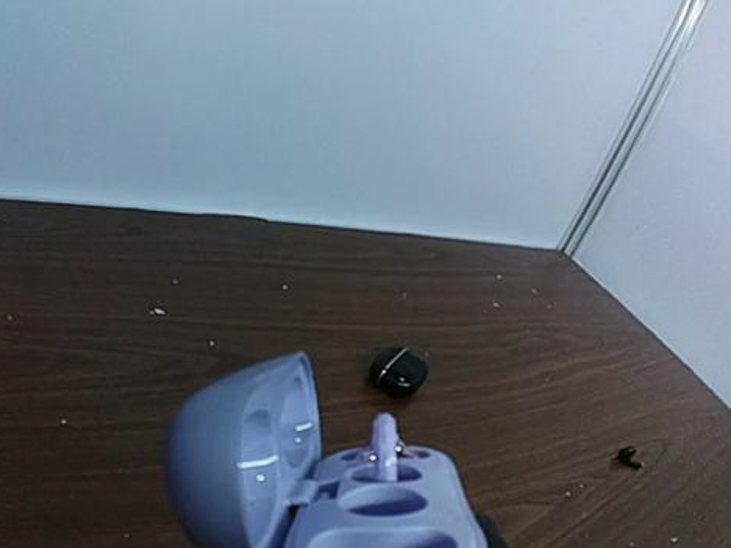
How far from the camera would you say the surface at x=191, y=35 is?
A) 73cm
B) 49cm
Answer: B
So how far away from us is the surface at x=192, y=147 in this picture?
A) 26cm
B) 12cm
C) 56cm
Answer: C
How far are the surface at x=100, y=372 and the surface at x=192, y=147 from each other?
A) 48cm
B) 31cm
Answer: B
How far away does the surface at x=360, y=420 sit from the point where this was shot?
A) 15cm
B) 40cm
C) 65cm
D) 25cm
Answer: B
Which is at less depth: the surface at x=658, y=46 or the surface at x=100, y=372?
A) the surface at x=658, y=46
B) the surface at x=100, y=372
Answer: B
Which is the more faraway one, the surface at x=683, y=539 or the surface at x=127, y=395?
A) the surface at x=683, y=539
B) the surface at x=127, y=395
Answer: A
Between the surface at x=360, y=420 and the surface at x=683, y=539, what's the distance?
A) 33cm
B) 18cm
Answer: A
